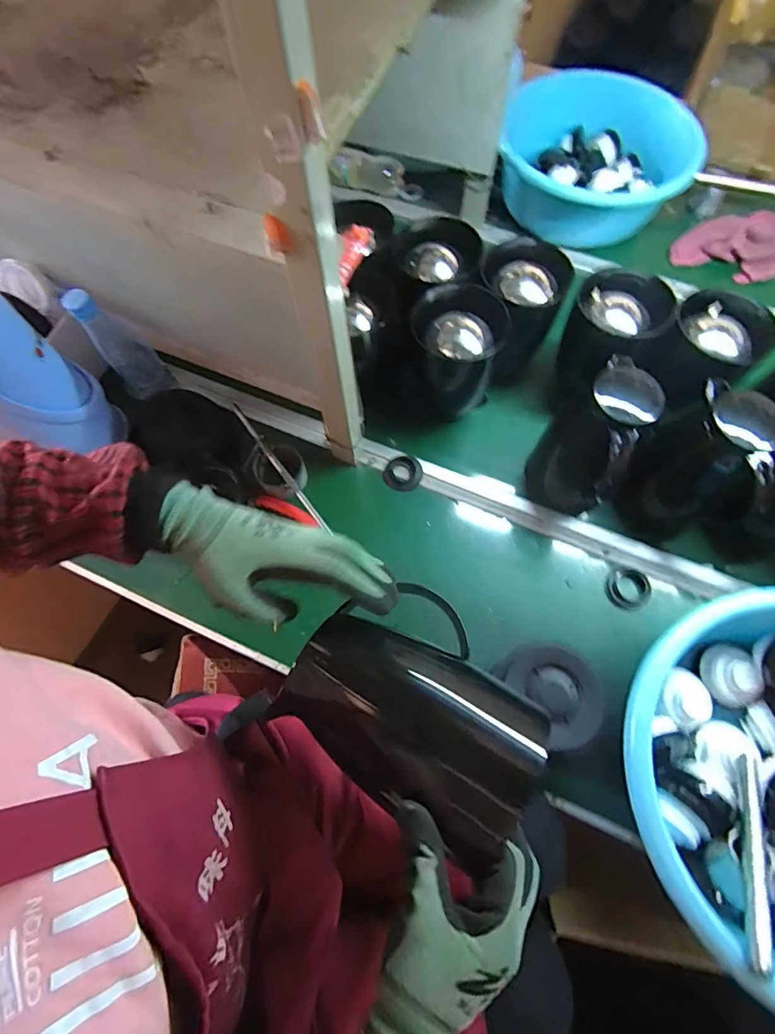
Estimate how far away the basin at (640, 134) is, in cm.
91.3
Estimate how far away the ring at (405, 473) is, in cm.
74.2
